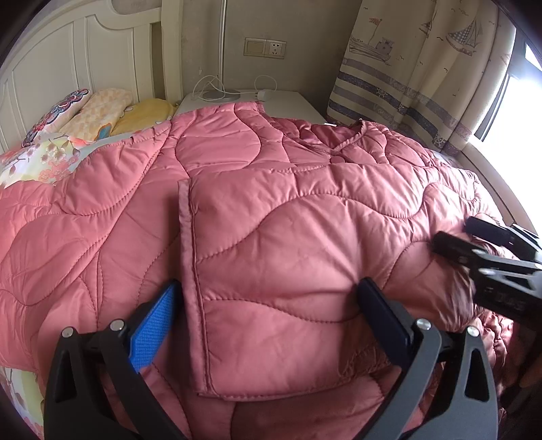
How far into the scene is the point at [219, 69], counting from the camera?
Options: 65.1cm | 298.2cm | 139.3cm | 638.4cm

65.1cm

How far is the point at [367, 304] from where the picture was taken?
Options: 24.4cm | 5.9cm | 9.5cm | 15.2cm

9.5cm

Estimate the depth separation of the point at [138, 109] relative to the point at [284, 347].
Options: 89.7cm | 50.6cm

50.6cm

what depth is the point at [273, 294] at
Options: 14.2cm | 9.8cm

9.8cm

